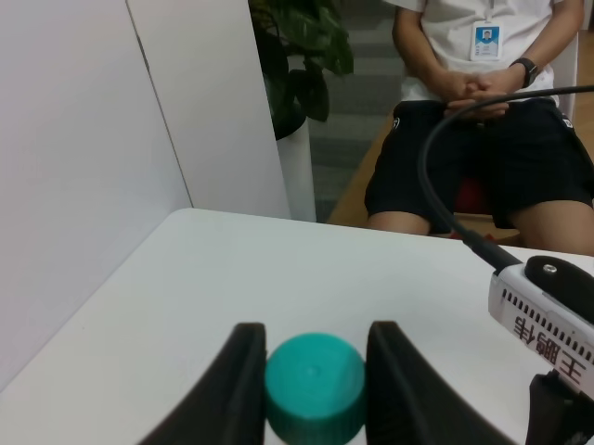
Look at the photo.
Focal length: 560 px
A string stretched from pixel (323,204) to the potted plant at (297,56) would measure 634 mm.
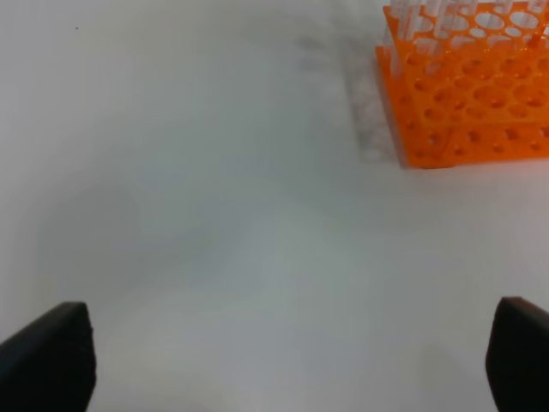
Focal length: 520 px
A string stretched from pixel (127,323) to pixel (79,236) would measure 82 mm.
